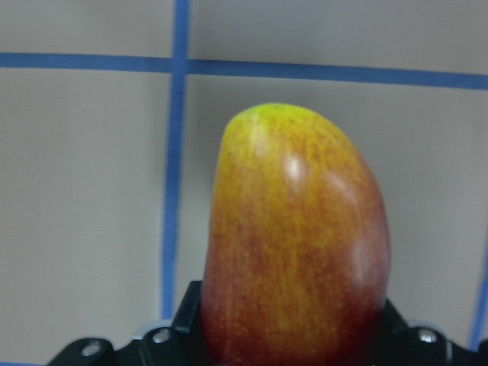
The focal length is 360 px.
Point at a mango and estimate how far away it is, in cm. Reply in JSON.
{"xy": [297, 244], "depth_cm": 11.6}
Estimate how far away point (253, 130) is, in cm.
12.7
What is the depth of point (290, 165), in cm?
11.8
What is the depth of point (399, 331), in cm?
11.3
